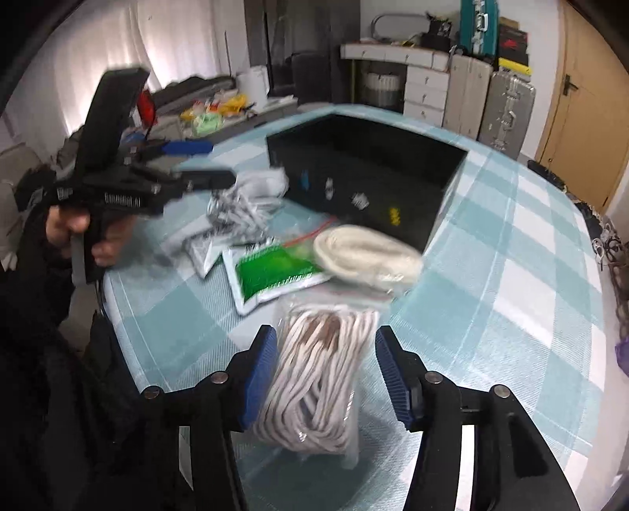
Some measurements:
The depth offset of the bagged cream strap @ (366,256) relative to the spot at pixel (504,390) is 0.111 meters.
The z-distance from the camera to the spot at pixel (181,280) is 0.193 meters.
The bagged cream strap @ (366,256) and the green sachet @ (275,275) are 0.068 meters apart.
The photo places the green sachet @ (275,275) at a depth of 0.178 meters.
The segment joining the spot at pixel (122,261) and the spot at pixel (310,318) has a length of 0.244 meters.
From the viewpoint of this photo, the spot at pixel (310,318) is 0.148 meters away.
